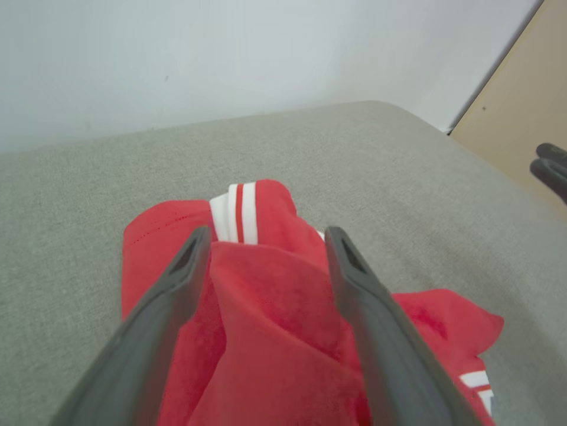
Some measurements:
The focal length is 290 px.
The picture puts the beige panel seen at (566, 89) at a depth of 84.5 cm.
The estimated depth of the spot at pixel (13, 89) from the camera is 29.5 cm.
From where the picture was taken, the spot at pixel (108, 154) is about 25.5 cm away.
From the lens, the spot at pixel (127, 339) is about 6.0 cm away.
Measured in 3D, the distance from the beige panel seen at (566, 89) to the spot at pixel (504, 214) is 83.3 cm.
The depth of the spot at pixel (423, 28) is 67.1 cm.
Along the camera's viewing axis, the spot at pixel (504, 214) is 35.4 cm out.
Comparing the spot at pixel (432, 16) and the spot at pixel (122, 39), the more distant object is the spot at pixel (432, 16).
